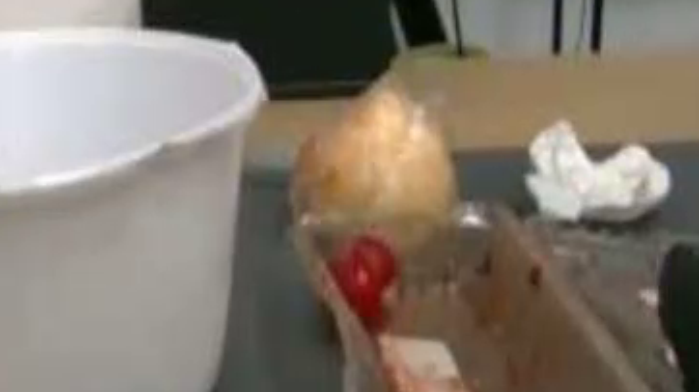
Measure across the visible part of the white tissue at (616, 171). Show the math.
Physical span ≈ 7.8 cm
Opposite edges: (530, 171), (669, 171)
Span in pixels = 669 − 530 = 139 px
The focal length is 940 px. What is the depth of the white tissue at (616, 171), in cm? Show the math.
Depth = focal length × physical span ÷ span in pixels = 940 × 7.8 ÷ 139 = 52.7 cm
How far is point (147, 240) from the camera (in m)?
0.309
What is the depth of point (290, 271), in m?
0.478
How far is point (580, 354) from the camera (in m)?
0.326
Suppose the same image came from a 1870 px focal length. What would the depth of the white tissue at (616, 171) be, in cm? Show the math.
Depth = focal length × physical span ÷ span in pixels = 1870 × 7.8 ÷ 139 = 104.9 cm
